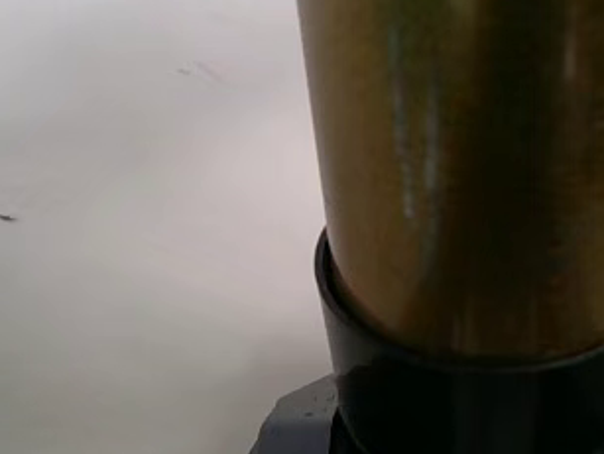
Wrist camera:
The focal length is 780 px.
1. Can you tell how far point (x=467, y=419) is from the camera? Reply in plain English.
Relative to the camera, point (x=467, y=419) sits at a depth of 61 mm.
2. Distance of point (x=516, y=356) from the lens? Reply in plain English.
Point (x=516, y=356) lies at roughly 58 mm from the camera.
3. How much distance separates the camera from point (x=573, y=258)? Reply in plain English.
Point (x=573, y=258) sits 53 mm from the camera.
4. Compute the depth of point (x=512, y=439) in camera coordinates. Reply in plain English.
The z-distance from the camera to point (x=512, y=439) is 62 mm.
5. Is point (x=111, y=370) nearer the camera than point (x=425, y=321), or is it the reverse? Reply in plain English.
Of point (x=111, y=370) and point (x=425, y=321), the shallower in depth is point (x=425, y=321).
